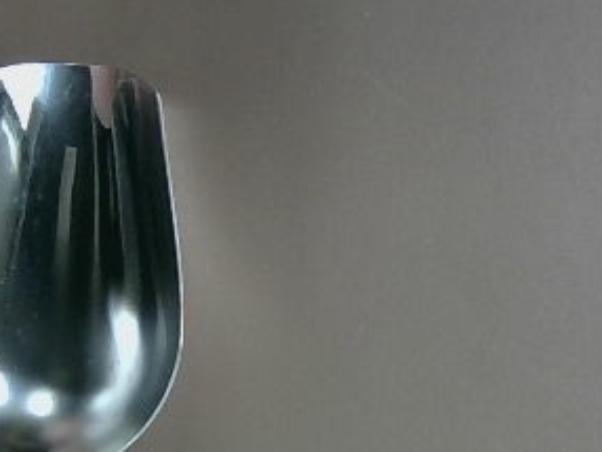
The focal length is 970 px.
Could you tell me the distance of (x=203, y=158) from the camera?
0.362m

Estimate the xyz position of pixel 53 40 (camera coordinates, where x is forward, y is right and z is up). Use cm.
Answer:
(36.5, -9.1, 6.8)

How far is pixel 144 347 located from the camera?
1.105ft

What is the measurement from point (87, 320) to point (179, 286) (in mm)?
36

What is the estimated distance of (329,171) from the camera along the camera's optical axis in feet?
1.182

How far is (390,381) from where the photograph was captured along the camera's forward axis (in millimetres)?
357

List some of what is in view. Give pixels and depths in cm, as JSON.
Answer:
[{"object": "metal scoop", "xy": [38, 289], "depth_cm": 34.3}]

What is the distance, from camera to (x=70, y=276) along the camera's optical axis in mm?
345

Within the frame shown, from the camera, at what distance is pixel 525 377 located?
13.99 inches

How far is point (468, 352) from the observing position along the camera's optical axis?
1.169ft

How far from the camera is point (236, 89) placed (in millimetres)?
362

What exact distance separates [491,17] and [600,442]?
0.162 metres

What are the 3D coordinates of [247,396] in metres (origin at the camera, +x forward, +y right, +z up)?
(0.359, -0.020, -0.063)

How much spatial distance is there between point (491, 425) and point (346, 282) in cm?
7.6

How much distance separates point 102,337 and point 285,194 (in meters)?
0.083
